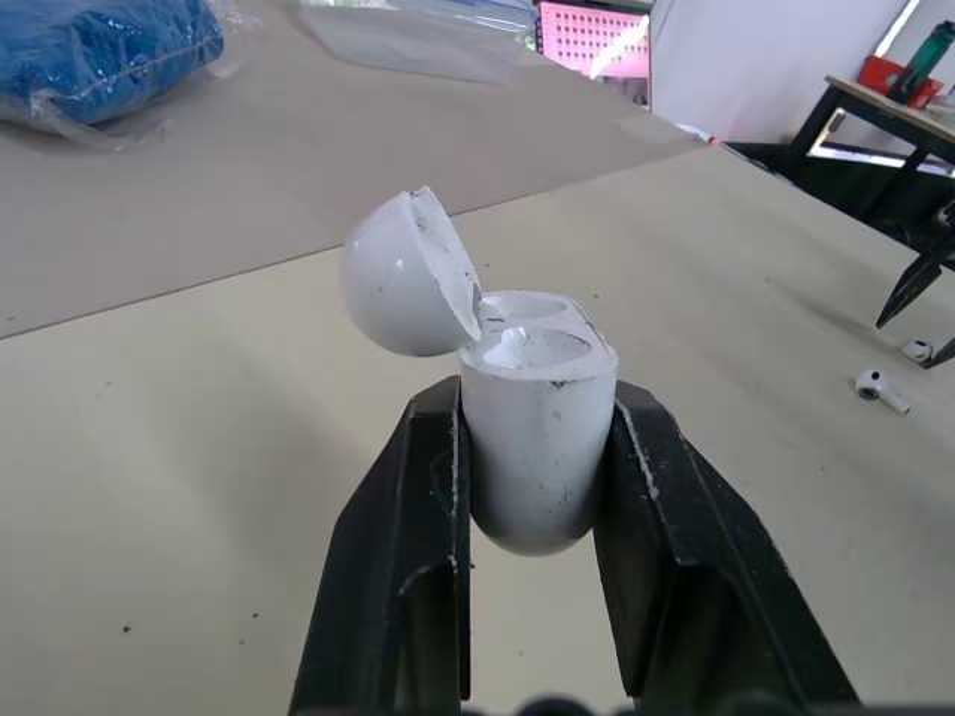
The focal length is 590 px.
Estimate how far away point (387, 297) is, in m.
0.073
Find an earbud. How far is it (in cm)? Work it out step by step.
Position in the image: (873, 387)
Endpoints: (858, 378), (907, 403)
Span in the image = sqrt((907 - 858)^2 + (403 - 378)^2) = 55 px
Physical span ≈ 3.1 cm
Depth = focal length * physical span / span in the image = 590 * 3.1 / 55 = 33.3 cm
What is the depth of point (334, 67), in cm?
45.6
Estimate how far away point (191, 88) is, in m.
0.351
